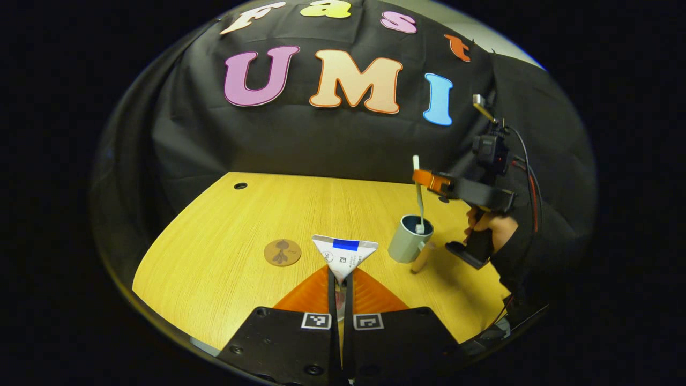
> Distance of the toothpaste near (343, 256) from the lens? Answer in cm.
12.8
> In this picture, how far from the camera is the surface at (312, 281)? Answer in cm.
10.6
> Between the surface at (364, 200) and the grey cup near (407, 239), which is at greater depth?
surface at (364, 200)
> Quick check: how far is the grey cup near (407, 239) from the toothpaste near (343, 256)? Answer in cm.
21.8
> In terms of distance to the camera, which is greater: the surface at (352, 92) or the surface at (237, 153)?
surface at (237, 153)
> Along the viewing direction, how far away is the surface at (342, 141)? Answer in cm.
63.6
